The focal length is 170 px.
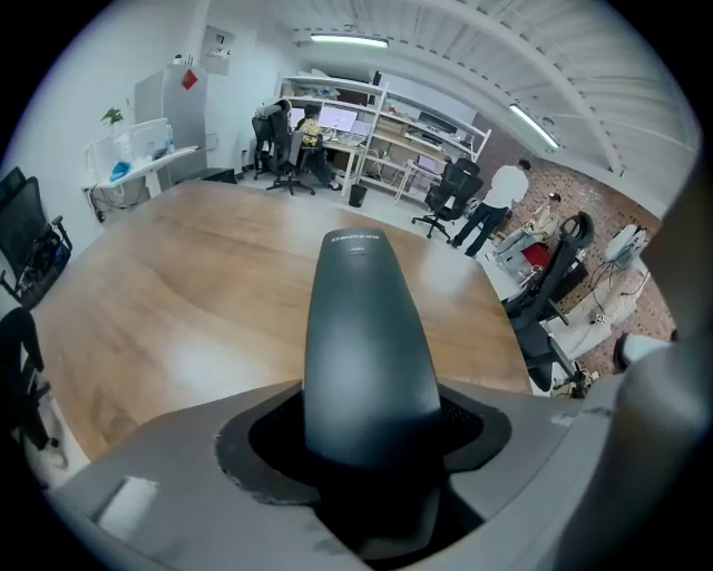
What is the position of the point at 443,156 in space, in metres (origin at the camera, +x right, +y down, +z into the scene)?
(1.360, -2.128, 2.186)

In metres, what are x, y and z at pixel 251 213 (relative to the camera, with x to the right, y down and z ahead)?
(-0.214, -0.142, 0.279)

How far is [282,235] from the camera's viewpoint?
0.845ft

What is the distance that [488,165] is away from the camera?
11.135ft

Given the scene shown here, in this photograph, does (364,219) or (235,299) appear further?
(364,219)

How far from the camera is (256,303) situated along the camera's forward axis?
169 millimetres

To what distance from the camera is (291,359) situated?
143 millimetres

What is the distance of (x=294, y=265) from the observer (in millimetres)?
221

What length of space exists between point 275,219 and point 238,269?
142 mm

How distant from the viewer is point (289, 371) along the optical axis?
5.32 inches

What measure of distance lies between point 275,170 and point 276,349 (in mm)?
2154

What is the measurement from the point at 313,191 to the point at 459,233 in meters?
2.056

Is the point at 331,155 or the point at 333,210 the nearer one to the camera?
the point at 333,210

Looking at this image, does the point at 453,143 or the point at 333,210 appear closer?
the point at 333,210

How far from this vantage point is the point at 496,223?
1.688m

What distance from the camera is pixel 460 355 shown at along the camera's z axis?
198 millimetres

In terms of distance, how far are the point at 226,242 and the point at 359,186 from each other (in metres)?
2.180
